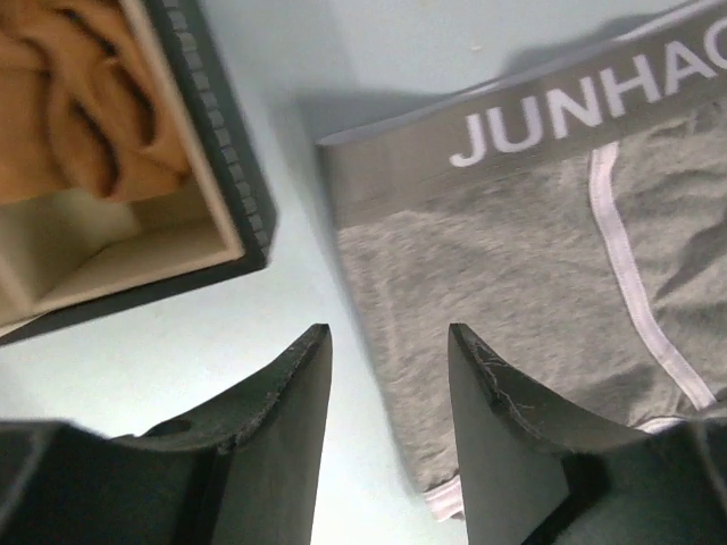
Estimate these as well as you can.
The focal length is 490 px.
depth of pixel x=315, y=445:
11.3 cm.
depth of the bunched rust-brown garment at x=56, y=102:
11.8 cm.
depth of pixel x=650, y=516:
3.6 cm.
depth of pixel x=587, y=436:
6.4 cm.
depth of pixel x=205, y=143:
11.5 cm.
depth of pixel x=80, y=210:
15.9 cm.
